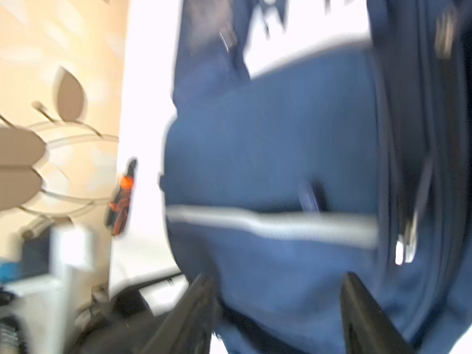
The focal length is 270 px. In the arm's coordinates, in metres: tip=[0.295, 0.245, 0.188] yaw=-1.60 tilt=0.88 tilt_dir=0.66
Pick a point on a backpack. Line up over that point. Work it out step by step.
Backpack: at (309, 177)
Where the gripper would land: (356, 252)
Gap right in the image ≈ -0.024 m
Gap up in the image ≈ 0.041 m
Image right, in the arm's axes = (cos(yaw), sin(yaw)) = (cos(-1.60), sin(-1.60)) = (-0.029, -1.000)
Image up, in the arm's axes = (-sin(yaw), cos(yaw)) = (1.000, -0.029)
Move = gap right × image right + gap up × image up = -0.024 × (-0.029, -1.000) + 0.041 × (1.000, -0.029) = (0.042, 0.023) m
Target = tip + move = (0.295, 0.245) + (0.042, 0.023) = (0.337, 0.268) m
Distance to move = √(0.042² + 0.023²) = 0.048 m
Lined up already (within 0.02 m)? 0.048 ≥ 0.02, so no
